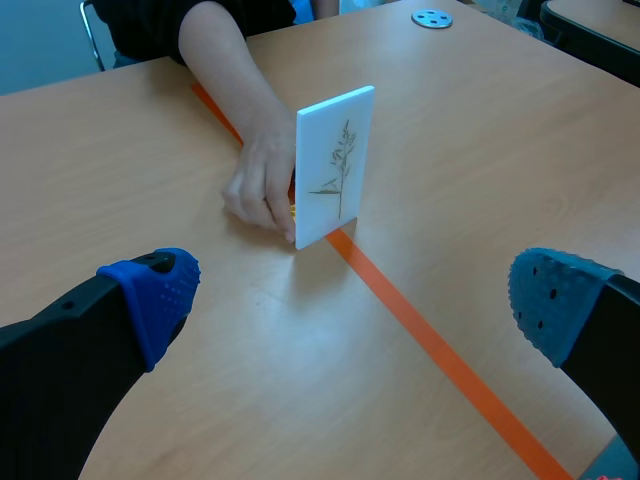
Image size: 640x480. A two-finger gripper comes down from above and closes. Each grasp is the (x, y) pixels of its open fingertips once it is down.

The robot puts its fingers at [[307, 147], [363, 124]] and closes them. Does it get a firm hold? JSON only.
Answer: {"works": false, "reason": "too_narrow"}

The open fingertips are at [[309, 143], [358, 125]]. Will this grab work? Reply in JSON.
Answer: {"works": false, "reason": "too_narrow"}

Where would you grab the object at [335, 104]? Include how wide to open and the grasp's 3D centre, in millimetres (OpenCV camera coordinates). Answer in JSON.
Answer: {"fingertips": [[290, 154], [377, 119]], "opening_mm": 87, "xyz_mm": [10, -89, 311]}

